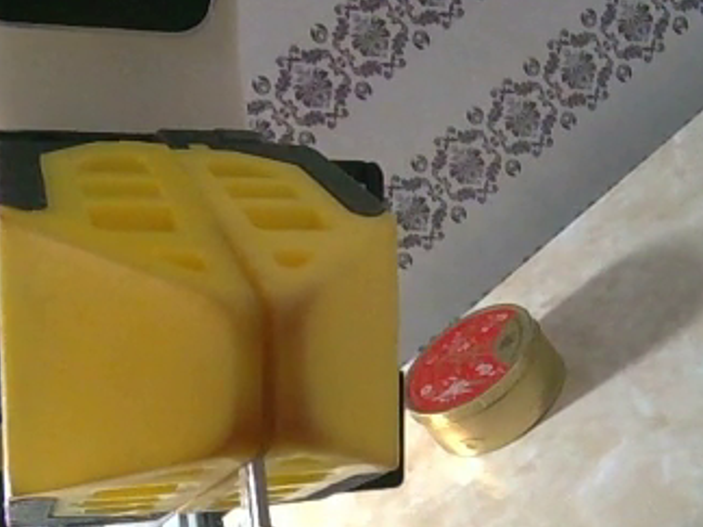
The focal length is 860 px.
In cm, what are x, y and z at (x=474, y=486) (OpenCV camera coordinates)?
(7.3, 13.4, 50.8)

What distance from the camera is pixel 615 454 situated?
457 millimetres

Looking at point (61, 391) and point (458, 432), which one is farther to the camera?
point (458, 432)

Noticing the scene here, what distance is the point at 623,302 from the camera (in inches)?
22.05

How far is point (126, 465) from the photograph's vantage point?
8.5cm

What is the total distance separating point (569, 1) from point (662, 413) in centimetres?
39.2

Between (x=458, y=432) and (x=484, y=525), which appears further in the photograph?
(x=458, y=432)

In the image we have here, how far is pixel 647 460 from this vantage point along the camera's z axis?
17.30 inches

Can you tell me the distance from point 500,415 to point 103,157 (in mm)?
422

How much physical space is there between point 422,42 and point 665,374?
1.122 ft

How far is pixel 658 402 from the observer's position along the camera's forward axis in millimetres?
467

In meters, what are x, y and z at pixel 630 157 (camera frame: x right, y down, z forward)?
(0.237, -0.089, 0.762)

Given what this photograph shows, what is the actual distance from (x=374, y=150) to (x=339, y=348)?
62.9 centimetres

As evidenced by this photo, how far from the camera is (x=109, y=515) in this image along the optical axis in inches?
4.62

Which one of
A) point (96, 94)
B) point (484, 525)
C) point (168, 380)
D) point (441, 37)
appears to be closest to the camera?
point (168, 380)

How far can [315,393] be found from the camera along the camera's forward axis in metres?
0.08

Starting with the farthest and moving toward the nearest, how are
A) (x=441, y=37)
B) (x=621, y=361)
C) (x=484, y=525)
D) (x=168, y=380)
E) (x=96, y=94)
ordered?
(x=441, y=37) > (x=621, y=361) > (x=484, y=525) > (x=96, y=94) > (x=168, y=380)

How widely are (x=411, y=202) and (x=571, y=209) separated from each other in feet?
0.47

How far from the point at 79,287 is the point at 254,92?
23.87 inches

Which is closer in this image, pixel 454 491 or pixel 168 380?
pixel 168 380

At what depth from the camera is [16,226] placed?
0.09 m

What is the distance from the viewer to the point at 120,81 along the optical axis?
0.16 meters

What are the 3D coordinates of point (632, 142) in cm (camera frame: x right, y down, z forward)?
(23.7, -10.2, 76.0)
